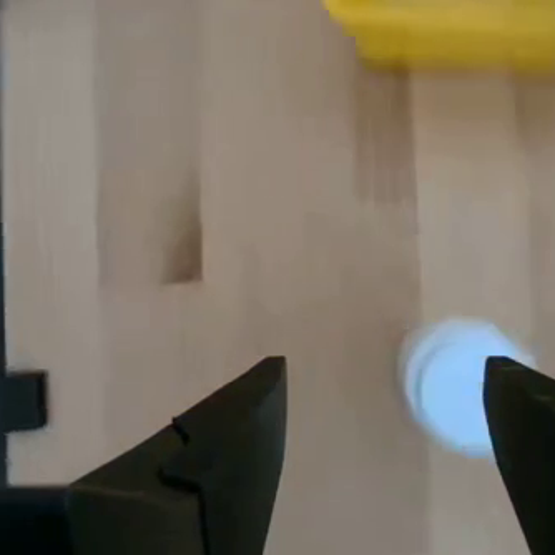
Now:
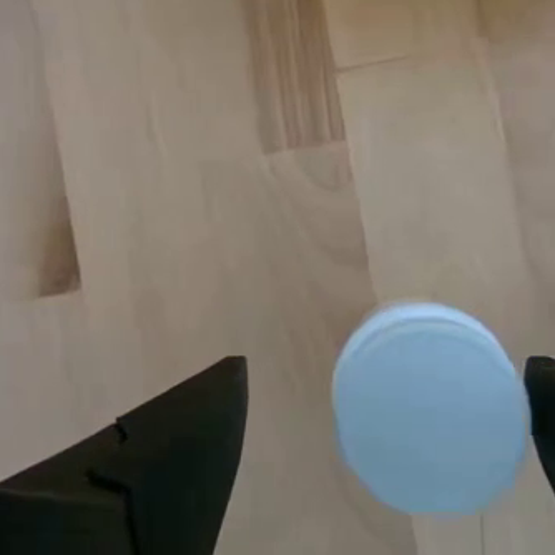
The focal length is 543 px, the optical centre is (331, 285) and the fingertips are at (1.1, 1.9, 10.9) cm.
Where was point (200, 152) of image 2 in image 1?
[307, 198]
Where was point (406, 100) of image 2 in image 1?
[463, 182]
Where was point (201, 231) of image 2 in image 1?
[301, 255]
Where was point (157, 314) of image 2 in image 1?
[259, 311]
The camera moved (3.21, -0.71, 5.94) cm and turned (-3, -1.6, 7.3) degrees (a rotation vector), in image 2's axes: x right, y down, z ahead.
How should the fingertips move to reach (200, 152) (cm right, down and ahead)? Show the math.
Same point in image 1: (307, 198)
Lens distortion: small
With the camera's turn undone = (307, 198) rotated by (3, 1.6, -7.3) degrees = (309, 172)
Parallax in x = 309 − 200 = 109 px
Pixels from centre = 309 − 331 = -22 px
Depth = (focal length × move right − pixels from centre × move ahead) / parallax = (543 × 3.21 − (-22) × 5.94) / 109 = (1743.03 − (-130.68)) / 109 = 1873.71 / 109 = 17.2 cm
Right of the camera = (x − centre x) × depth / focal length = (200 − 331) × 17.2 / 543 = -4.1 cm
Down from the camera = (y − centre y) × depth / focal length = (152 − 285) × 17.2 / 543 = -4.2 cm
From the fingertips = (right, down, depth) − fingertips = (-4.1, -4.2, 17.2) − (1.1, 1.9, 10.9) = (-5.2, -6.1, 6.3) cm
Would closing now pinch that exact spot? no
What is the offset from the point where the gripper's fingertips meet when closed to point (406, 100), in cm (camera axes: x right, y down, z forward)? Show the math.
Same point in image 1: (463, 182)
Lens distortion: small
With the camera's turn undone = (463, 182) rotated by (3, 1.6, -7.3) degrees = (465, 134)
Parallax in x = 465 − 406 = 59 px
Pixels from centre = 465 − 331 = 134 px
Depth = (focal length × move right − pixels from centre × move ahead) / parallax = (543 × 3.21 − 134 × 5.94) / 59 = (1743.03 − 795.96) / 59 = 947.07 / 59 = 16.1 cm
Right of the camera = (x − centre x) × depth / focal length = (406 − 331) × 16.1 / 543 = 2.2 cm
Down from the camera = (y − centre y) × depth / focal length = (100 − 285) × 16.1 / 543 = -5.5 cm
From the fingertips = (right, down, depth) − fingertips = (2.2, -5.5, 16.1) − (1.1, 1.9, 10.9) = (1.1, -7.4, 5.2) cm
Would closing now pinch that exact spot? no
